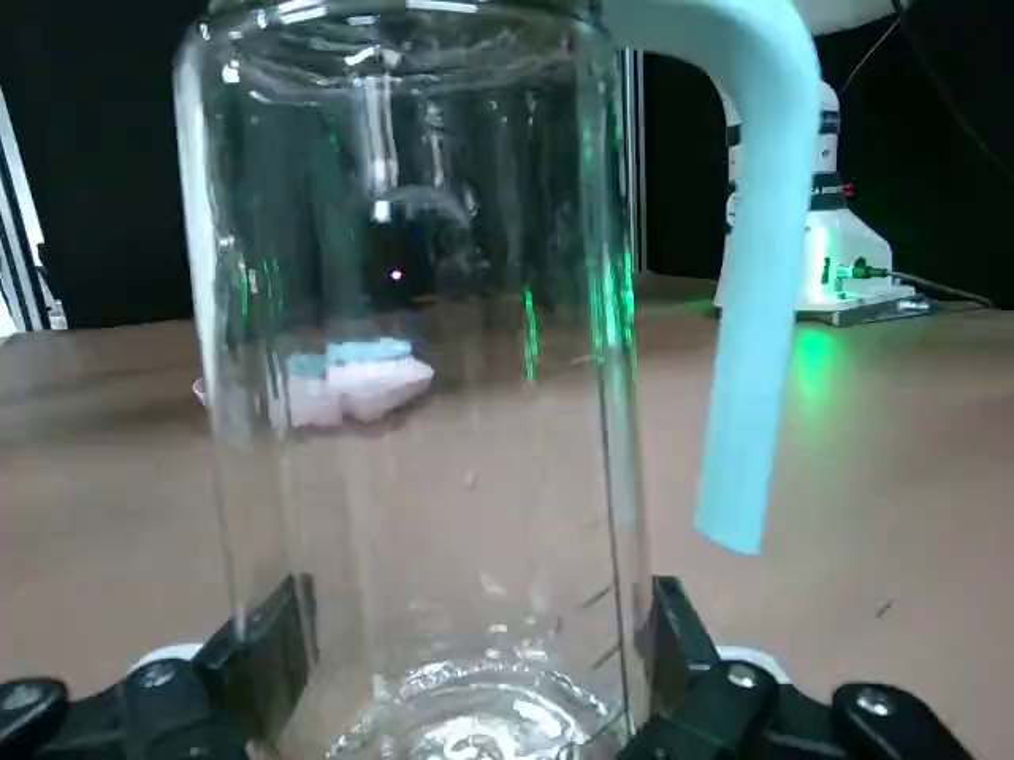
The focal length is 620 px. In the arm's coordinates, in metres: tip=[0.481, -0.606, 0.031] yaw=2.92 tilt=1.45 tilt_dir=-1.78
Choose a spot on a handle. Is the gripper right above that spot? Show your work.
Handle: pixel (751, 46)
Spot straight below the gripper: (490, 698)
Gap right in the picture ≈ 0.060 m
Gap up in the picture ≈ -0.024 m (as if seen from straight overhead; perspective puts the point's pixel above the landing spot)
Picture right, in the arm's axes = (cos(yaw), sin(yaw)) = (cos(2.92), sin(2.92)) = (-0.976, 0.220)
Picture up, in the arm's axes = (-sin(yaw), cos(yaw)) = (-0.220, -0.976)
Move = gap right · picture right + gap up · picture up = 0.060 · (-0.976, 0.220) + (-0.024) · (-0.220, -0.976) = (-0.053, 0.037) m
Target = tip + move = (0.481, -0.606) + (-0.053, 0.037) = (0.428, -0.569) m
Distance to move = √((-0.053)² + 0.037²) = 0.065 m
Lined up (within 0.02 m)? 0.065 ≥ 0.02, so no
